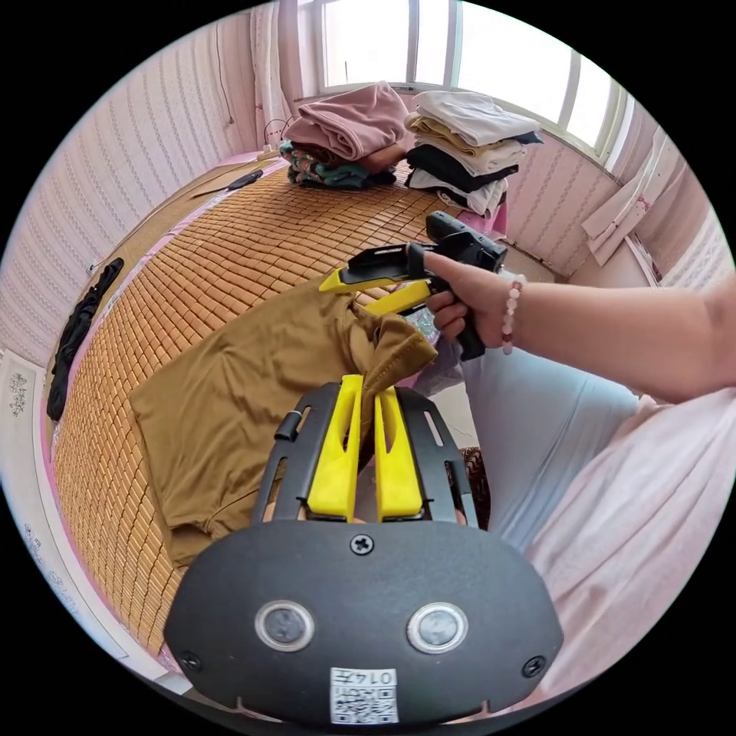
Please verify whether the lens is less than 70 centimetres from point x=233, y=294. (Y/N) Y
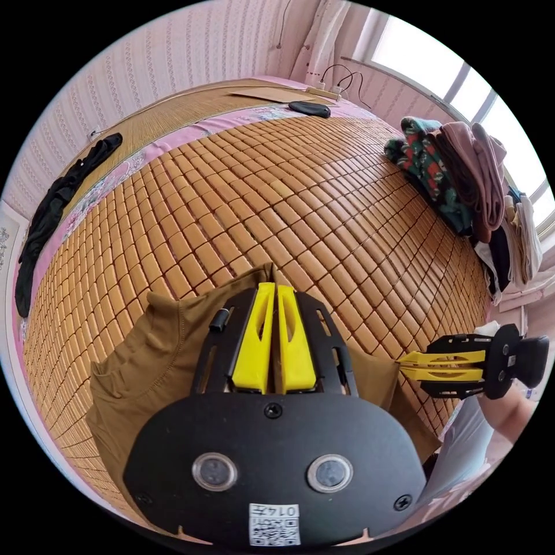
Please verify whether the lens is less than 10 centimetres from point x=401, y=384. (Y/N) N
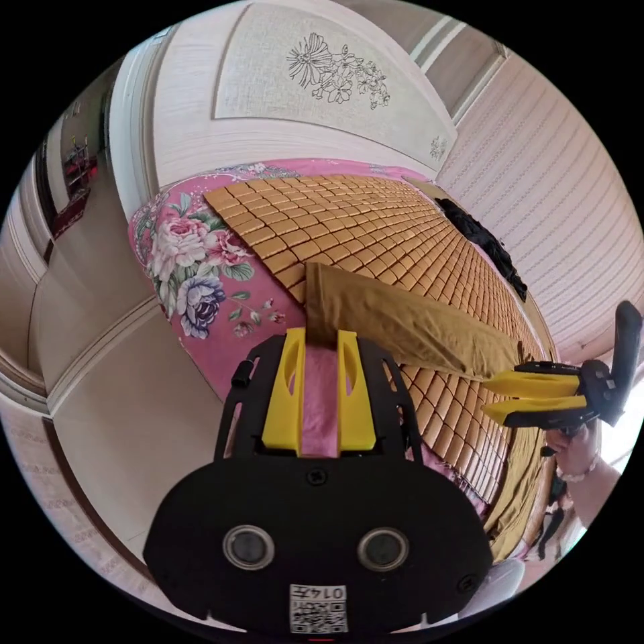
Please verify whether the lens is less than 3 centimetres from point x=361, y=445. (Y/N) N
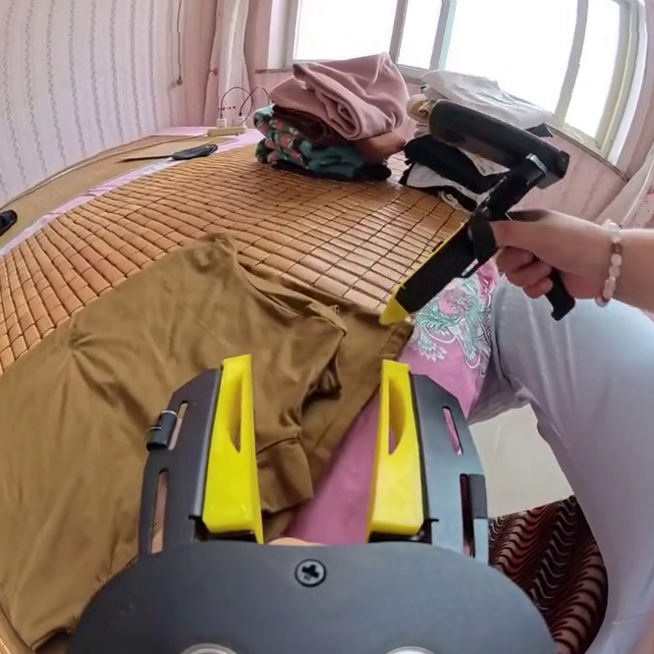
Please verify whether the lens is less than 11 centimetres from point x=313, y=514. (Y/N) N
